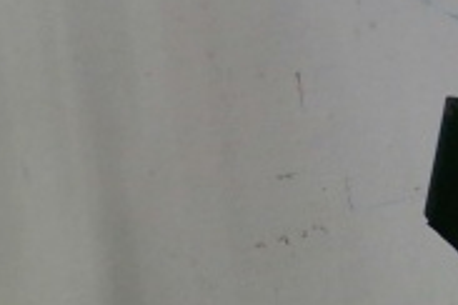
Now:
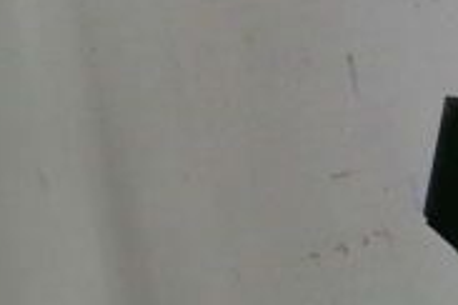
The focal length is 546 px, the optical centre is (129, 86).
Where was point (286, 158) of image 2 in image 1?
[239, 160]
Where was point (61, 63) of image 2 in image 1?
[46, 69]
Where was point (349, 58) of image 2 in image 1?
[297, 75]
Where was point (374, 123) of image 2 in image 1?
[316, 132]
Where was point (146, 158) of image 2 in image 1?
[118, 156]
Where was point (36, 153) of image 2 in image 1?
[21, 148]
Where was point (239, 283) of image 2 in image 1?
[194, 267]
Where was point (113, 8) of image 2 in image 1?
[94, 23]
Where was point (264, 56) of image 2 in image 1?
[224, 70]
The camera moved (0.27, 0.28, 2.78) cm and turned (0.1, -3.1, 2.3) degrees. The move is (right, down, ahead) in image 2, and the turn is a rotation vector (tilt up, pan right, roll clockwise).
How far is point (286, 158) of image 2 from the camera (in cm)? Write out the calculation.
Match in image 1: (239, 160)
Lens distortion: small
Without the rotation = (239, 160) rotated by (-0.1, 3.1, -2.3) degrees = (273, 157)
Disparity in x = 273 - 286 = -13 px
Pixels from centre = 273 - 129 = 144 px
Depth = (focal length * move right - pixels from centre * move ahead) / disparity = (546 * 0.27 - 144 * 2.78) / (-13) = (147.42 - 400.32) / (-13) = -252.9 / (-13) = 19.5 cm
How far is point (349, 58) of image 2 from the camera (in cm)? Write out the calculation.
Match in image 1: (297, 75)
Lens distortion: small
Without the rotation = (297, 75) rotated by (-0.1, 3.1, -2.3) degrees = (329, 68)
Disparity in x = 329 - 349 = -20 px
Pixels from centre = 329 - 129 = 200 px
Depth = (focal length * move right - pixels from centre * move ahead) / disparity = (546 * 0.27 - 200 * 2.78) / (-20) = (147.42 - 556) / (-20) = -408.58 / (-20) = 20.4 cm
